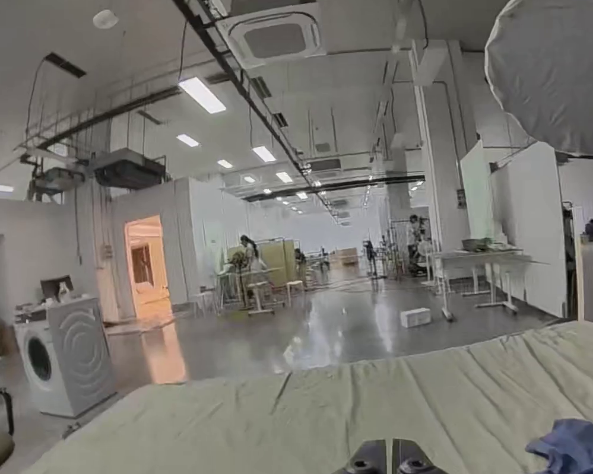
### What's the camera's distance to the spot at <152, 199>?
About 7.65m from the camera.

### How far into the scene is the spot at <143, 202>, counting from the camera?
Depth: 7.65m.

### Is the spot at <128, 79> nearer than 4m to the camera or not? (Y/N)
N

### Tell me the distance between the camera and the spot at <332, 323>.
Roughly 4.26m.

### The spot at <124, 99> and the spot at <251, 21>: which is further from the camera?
The spot at <124, 99> is the more distant one.

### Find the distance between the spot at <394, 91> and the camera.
It's 7.25m away.

